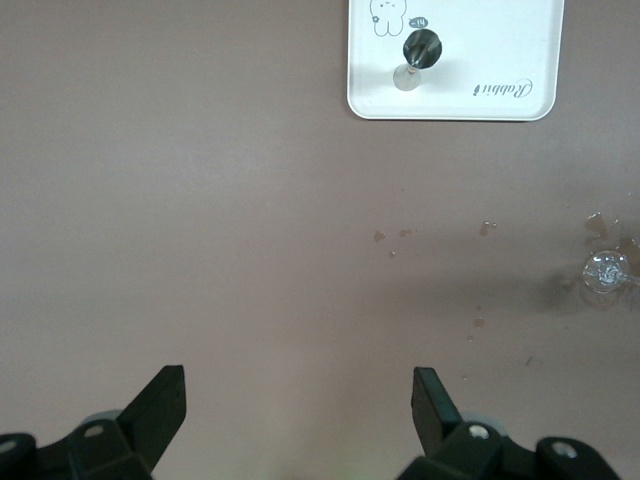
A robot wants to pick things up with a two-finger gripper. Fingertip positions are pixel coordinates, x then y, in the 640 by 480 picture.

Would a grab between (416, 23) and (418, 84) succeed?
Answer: Yes

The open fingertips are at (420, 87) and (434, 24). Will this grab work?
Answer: Yes

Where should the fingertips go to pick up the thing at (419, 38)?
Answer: [[397, 39], [440, 69]]

